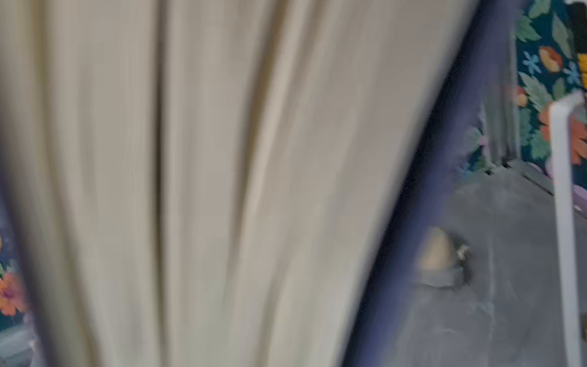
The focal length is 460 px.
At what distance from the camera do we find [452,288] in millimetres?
676

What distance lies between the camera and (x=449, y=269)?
0.66 metres

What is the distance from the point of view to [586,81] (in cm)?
27.0

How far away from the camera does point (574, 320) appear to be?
0.36 meters

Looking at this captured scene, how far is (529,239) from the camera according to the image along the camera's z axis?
0.71m
